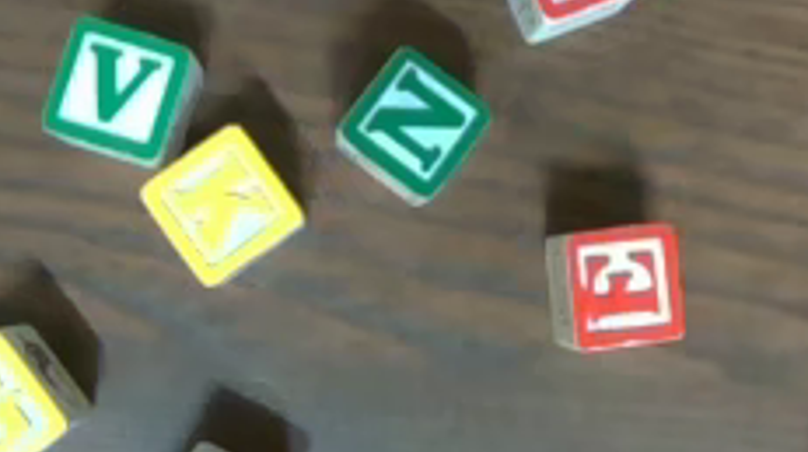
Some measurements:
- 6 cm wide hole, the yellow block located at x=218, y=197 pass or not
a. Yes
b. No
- a
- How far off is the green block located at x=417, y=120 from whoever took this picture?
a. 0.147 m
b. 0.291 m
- b
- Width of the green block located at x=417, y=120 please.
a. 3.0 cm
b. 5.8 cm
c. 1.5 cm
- a
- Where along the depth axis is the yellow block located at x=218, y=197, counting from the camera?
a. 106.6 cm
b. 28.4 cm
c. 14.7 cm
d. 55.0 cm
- b
